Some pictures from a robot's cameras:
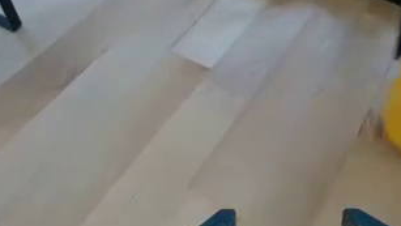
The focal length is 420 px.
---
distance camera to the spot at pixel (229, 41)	16 inches
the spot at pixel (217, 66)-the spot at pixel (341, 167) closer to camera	the spot at pixel (341, 167)
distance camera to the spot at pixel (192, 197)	12 inches
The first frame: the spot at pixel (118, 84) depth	15 inches
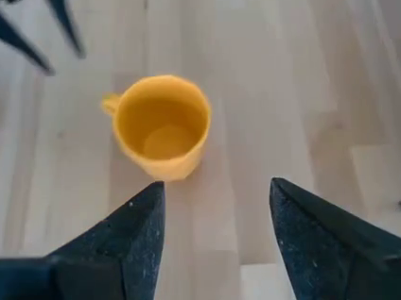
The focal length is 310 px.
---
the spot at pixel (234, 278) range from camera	12 inches
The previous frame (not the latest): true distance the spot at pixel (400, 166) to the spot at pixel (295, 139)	3 inches
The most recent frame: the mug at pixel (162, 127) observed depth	15 inches
